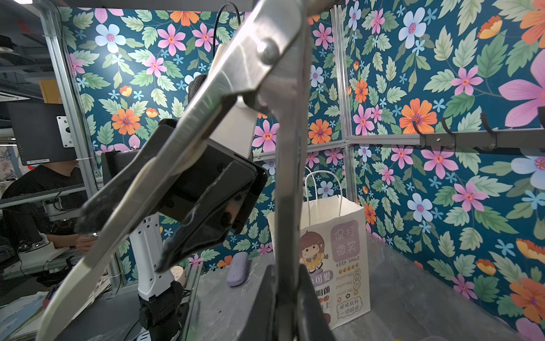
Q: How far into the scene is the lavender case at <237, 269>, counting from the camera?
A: 683 mm from the camera.
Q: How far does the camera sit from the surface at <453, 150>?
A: About 499 mm from the camera.
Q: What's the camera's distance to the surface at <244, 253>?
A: I'd estimate 764 mm.
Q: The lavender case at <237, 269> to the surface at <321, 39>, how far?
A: Roughly 944 mm.
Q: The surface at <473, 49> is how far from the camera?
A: Around 420 mm.
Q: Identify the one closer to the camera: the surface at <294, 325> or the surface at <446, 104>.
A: The surface at <294, 325> is in front.
